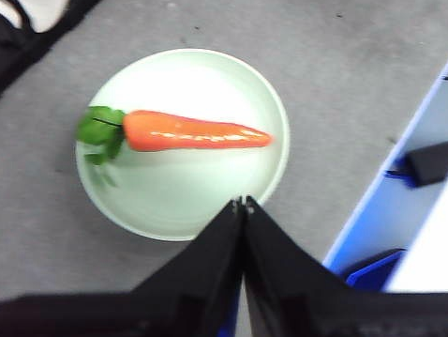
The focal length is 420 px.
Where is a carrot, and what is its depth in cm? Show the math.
Location: (151, 130)
Edges: (123, 130), (257, 130)
Apparent span = 257 − 123 = 134 px
True span ≈ 12.5 cm
Depth = focal length × true span / apparent span = 420 × 12.5 / 134 = 39.2 cm
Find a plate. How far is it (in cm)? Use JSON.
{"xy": [163, 194], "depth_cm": 40.6}
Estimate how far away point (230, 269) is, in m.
0.099
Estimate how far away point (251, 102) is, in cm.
41.8
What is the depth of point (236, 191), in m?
0.397
